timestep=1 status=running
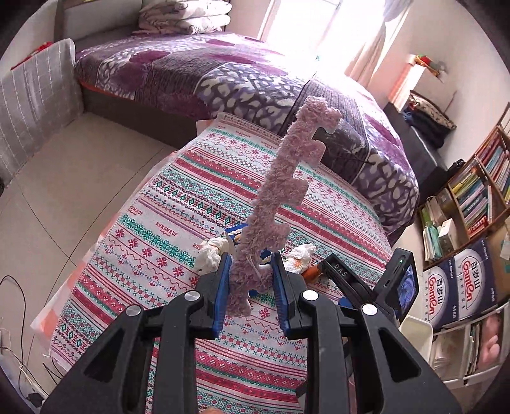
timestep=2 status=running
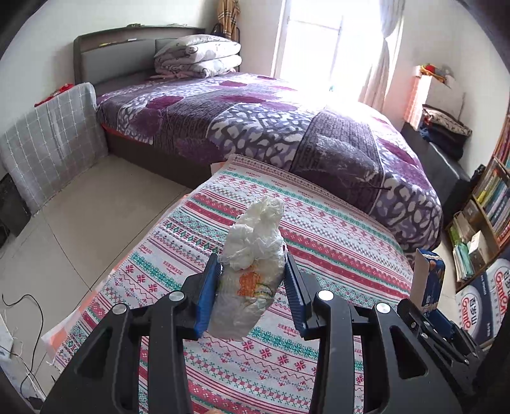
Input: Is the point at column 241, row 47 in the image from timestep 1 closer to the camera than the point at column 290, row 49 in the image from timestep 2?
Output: yes
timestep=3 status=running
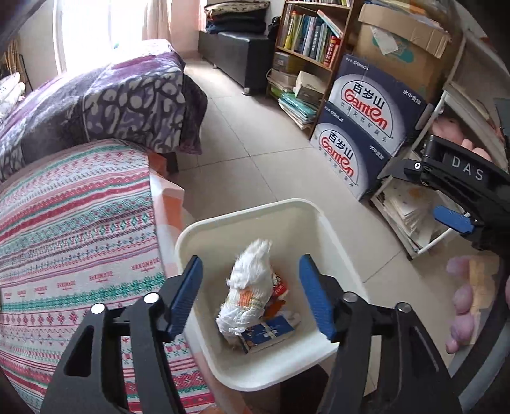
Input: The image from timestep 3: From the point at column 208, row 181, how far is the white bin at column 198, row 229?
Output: 42.6 centimeters
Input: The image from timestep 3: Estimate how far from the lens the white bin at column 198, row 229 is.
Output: 25.7 centimeters
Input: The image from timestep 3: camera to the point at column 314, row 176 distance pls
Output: 74.5 centimeters
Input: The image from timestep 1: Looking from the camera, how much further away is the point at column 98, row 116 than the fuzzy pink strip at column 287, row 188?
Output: 63.9 centimeters
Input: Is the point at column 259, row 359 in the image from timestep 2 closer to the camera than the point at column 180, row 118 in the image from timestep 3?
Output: yes
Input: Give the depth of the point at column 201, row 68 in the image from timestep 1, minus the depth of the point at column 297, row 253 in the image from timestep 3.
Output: 13.9 centimeters
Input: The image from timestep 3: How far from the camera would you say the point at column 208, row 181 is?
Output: 65.8 centimeters
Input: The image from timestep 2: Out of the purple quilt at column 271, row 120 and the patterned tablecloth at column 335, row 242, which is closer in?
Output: the patterned tablecloth
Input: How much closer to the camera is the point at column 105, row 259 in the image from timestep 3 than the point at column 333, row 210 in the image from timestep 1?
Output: 20.9 centimeters
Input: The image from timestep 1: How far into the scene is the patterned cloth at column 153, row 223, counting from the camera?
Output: 29.4 centimeters
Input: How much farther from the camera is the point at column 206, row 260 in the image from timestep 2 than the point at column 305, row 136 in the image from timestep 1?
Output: 21.1 centimeters
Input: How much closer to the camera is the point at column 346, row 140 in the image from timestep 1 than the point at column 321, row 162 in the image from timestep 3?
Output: 31.0 centimeters
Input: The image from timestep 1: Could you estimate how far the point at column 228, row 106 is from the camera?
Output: 51.7 centimeters
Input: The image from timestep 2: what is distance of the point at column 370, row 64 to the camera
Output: 146.5 centimeters
